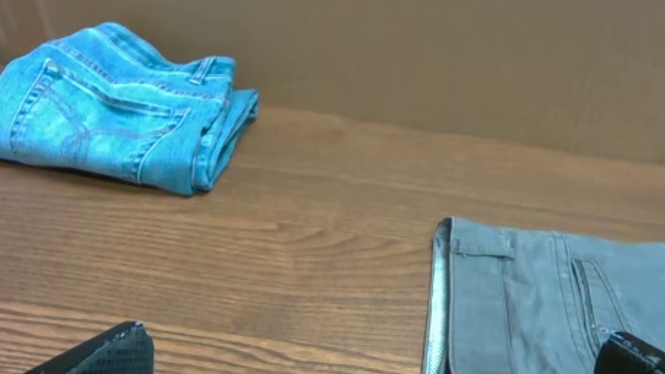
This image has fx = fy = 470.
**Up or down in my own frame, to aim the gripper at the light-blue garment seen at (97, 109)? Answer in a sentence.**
In the gripper's frame, pointing straight at the light-blue garment seen at (97, 109) requires the gripper to move down.

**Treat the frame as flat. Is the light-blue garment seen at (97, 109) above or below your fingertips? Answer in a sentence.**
The light-blue garment seen at (97, 109) appears above the fingertips in the frame.

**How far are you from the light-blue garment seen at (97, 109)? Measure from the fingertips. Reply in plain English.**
Straight-line range from the fingertips to the light-blue garment seen at (97, 109): 448 mm.

